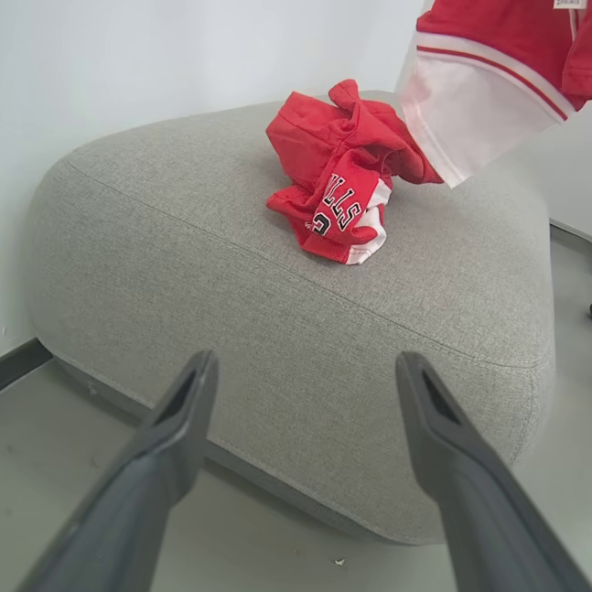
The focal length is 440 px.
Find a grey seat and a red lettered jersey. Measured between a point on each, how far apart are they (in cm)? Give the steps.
Grey seat: pixel (306, 302), depth ≈ 37.6 cm
Red lettered jersey: pixel (342, 174), depth ≈ 35.5 cm
Gap in the image plane ≈ 10.5 cm
Depth gap = 37.6 − 35.5 = 2.1 cm
Distance = √(gap in the image plane² + depth gap²) = √(10.5² + 2.1²) = 10.7 cm
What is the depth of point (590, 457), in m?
0.813
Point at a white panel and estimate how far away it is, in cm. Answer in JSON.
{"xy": [479, 102], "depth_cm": 37.9}
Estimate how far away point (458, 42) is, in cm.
36.2
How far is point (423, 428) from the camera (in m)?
0.094
